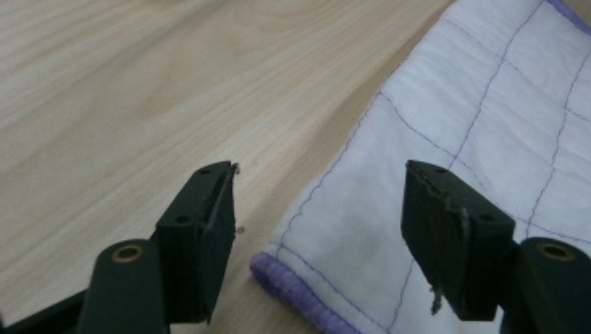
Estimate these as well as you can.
Please tell me the depth of the spot at pixel x=247, y=242 as seen from the camera. Report lengths in inches. Leave out the unit.
5.1
delta depth the spot at pixel x=451, y=125 vs the spot at pixel x=91, y=136 (inches)? Leave out the unit.
1.7
Estimate the camera's range to the spot at pixel x=50, y=54. Report lengths in inches. Leave out the unit.
5.8
camera to the spot at pixel x=309, y=137 distance pls
Report lengths in inches. Leave out the unit.
6.2
